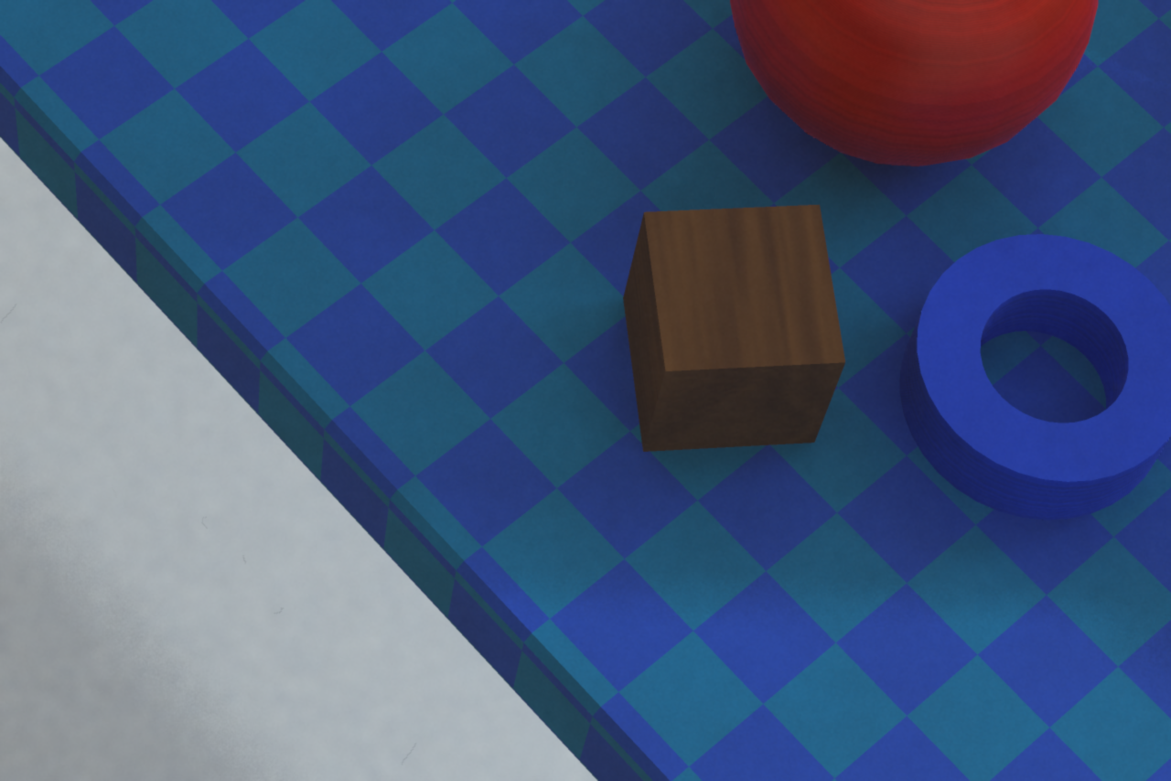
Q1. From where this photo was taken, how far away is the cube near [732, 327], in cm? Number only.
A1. 64.8

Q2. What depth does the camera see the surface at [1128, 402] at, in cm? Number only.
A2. 67.1

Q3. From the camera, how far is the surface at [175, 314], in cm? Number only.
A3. 70.4

